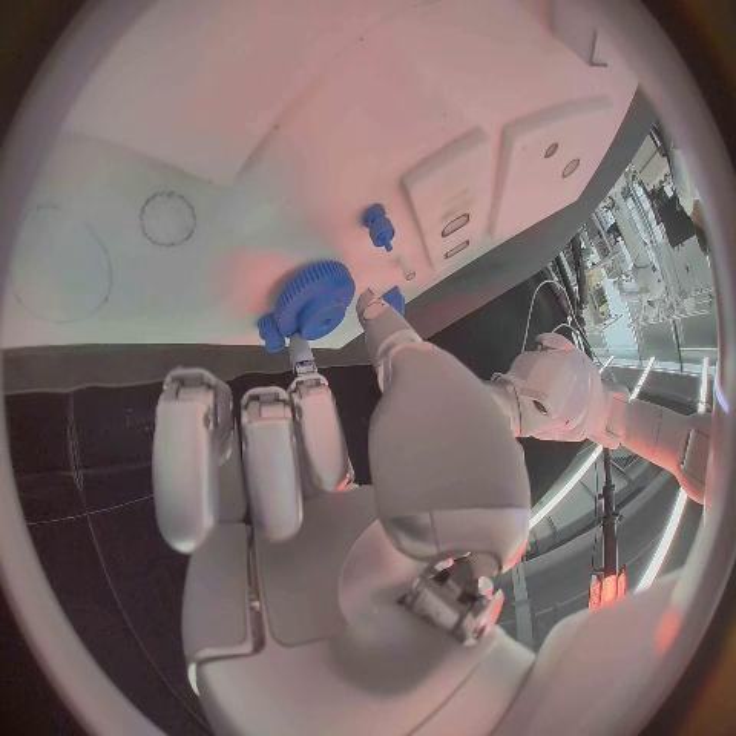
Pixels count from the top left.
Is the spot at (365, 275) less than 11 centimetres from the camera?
No

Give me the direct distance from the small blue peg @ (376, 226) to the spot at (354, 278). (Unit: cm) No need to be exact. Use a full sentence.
The vector from the small blue peg @ (376, 226) to the spot at (354, 278) has a length of 6 centimetres.

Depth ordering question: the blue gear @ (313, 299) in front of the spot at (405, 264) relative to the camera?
Yes

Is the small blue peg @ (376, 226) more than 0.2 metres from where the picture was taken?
No

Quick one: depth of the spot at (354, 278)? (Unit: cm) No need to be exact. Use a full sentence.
The distance from the camera to the spot at (354, 278) is 17 centimetres.

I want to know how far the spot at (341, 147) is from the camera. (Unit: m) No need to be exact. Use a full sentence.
The spot at (341, 147) appears at a camera distance of 0.07 metres.

